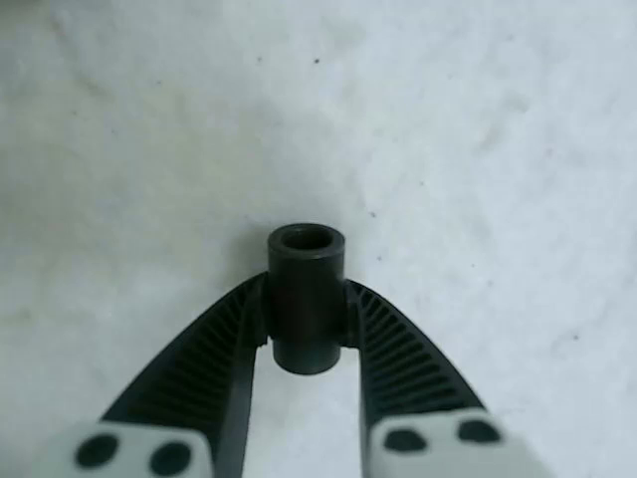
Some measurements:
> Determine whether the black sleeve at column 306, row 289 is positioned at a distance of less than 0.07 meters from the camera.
nope
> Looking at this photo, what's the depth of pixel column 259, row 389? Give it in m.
0.142
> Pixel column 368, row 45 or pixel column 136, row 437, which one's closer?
pixel column 136, row 437
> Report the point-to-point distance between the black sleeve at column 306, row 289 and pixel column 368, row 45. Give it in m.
0.061
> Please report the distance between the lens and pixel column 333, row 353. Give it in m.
0.121
